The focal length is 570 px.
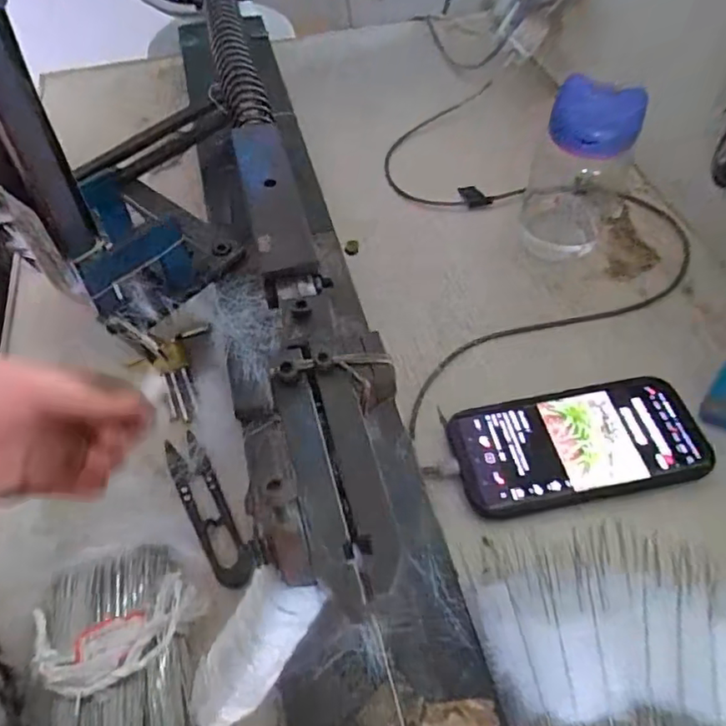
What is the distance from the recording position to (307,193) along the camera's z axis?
0.52 metres

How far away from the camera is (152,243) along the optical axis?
0.37m

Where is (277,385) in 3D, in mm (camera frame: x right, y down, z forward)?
(-38, 10, 249)

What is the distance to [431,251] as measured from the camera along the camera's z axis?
0.52 m

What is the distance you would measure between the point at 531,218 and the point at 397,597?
0.37 meters

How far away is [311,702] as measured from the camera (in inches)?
10.78

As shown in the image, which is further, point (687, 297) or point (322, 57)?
point (322, 57)

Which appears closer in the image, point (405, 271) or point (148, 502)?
point (148, 502)

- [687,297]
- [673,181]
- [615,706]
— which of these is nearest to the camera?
[615,706]

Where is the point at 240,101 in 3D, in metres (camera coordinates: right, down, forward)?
(-0.110, -0.236, 0.512)

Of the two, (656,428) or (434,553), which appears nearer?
(434,553)

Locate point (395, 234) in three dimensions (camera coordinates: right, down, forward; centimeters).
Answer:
(3.0, -12.1, 53.6)

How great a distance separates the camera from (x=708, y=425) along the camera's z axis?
408mm

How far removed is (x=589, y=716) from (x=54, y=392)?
28.5 centimetres

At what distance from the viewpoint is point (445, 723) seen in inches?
10.51

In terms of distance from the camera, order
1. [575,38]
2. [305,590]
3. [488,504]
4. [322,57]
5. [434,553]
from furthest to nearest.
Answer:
[322,57], [575,38], [488,504], [434,553], [305,590]

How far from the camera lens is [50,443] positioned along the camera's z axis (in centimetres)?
28.1

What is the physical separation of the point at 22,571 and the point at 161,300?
7.58 inches

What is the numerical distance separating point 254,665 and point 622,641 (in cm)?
15.8

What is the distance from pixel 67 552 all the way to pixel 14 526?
3.8cm

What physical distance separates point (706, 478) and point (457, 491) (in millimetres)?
163

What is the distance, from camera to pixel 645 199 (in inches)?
21.98

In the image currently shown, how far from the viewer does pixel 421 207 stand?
0.56 m
